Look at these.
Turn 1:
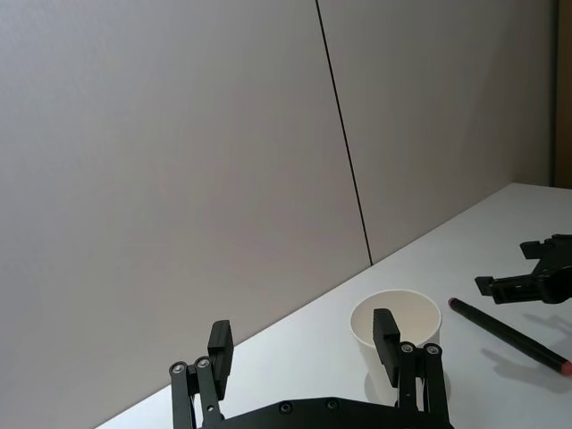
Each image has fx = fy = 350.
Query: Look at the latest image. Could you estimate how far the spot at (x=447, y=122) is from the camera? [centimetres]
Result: Around 65.3 centimetres.
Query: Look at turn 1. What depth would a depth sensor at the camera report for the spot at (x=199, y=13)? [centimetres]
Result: Around 41.6 centimetres.
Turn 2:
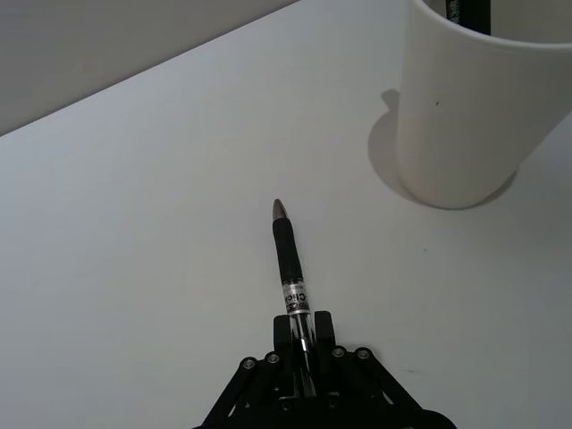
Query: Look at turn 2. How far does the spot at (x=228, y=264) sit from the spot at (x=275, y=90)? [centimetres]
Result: Around 14.9 centimetres.
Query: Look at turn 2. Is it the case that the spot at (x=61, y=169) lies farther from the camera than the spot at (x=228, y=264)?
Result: Yes.
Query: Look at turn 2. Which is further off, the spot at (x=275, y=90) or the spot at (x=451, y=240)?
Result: The spot at (x=275, y=90).
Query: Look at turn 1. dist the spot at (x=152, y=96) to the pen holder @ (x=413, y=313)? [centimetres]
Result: Around 37.6 centimetres.
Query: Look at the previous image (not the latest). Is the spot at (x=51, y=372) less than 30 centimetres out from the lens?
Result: No.
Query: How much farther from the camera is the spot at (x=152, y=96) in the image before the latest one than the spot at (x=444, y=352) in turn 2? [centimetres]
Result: 23.4 centimetres.
